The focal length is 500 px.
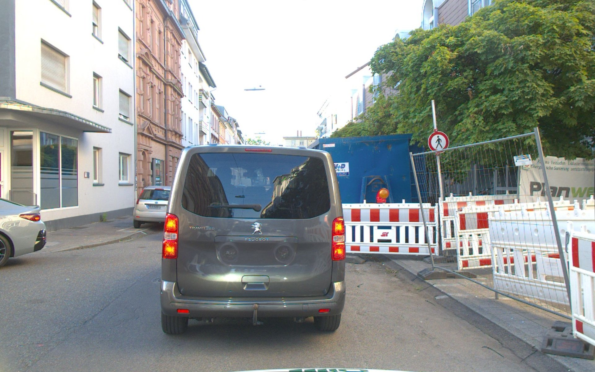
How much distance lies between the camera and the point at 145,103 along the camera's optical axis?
27648 millimetres

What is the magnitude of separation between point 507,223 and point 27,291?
6675mm

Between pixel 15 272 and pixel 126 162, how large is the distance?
17.0 meters

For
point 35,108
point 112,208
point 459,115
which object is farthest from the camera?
point 112,208

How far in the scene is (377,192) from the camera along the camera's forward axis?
11.8 meters

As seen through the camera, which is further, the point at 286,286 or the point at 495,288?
the point at 495,288

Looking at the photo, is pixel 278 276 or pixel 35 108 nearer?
pixel 278 276

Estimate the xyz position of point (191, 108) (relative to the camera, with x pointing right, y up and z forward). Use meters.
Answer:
(-9.82, 6.32, 44.51)

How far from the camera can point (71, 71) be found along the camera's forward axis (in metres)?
17.4

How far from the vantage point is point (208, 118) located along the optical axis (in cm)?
5885

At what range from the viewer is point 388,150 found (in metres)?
11.8

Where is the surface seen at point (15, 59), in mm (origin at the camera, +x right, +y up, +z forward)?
(-7851, 3236, 13718)

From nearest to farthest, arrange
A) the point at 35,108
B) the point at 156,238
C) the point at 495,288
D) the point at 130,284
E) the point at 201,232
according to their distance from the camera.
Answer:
the point at 201,232 → the point at 495,288 → the point at 130,284 → the point at 35,108 → the point at 156,238

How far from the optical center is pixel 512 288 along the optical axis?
6283mm

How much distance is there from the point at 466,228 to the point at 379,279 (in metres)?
1.63

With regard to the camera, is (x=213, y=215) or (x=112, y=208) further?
(x=112, y=208)

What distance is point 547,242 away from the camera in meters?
5.71

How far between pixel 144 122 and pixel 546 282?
24.4 m

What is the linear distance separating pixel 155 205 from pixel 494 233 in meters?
13.2

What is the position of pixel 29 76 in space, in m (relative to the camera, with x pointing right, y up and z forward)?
(-7.88, 2.93, 14.45)

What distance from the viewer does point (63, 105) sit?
16.7 m

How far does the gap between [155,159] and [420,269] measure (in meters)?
23.7

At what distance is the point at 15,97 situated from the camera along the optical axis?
13.6 meters
